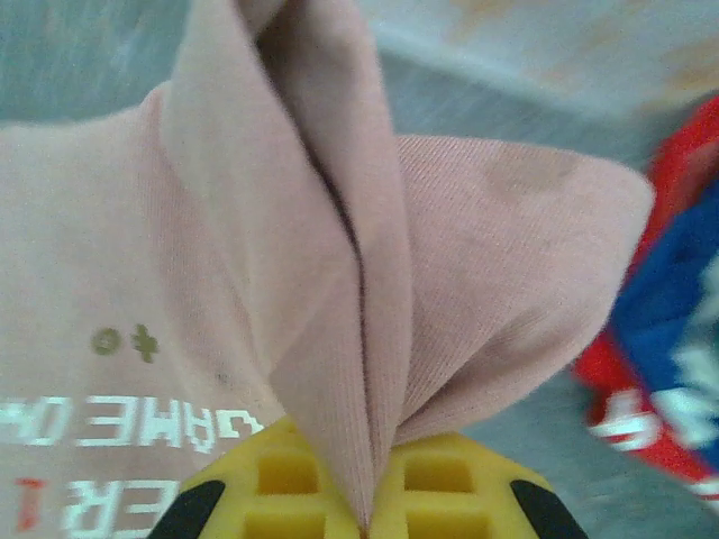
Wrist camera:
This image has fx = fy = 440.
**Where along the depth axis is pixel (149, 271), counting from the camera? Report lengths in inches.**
6.6 inches, roughly.

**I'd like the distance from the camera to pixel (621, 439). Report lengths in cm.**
21.4 centimetres or so.

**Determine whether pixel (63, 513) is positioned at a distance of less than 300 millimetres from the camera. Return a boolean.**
true

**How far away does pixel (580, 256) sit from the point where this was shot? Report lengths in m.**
Looks like 0.093 metres.

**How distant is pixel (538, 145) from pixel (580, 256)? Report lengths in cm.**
About 18.8 centimetres, straight-line.

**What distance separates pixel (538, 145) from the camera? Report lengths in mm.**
258 millimetres or so.

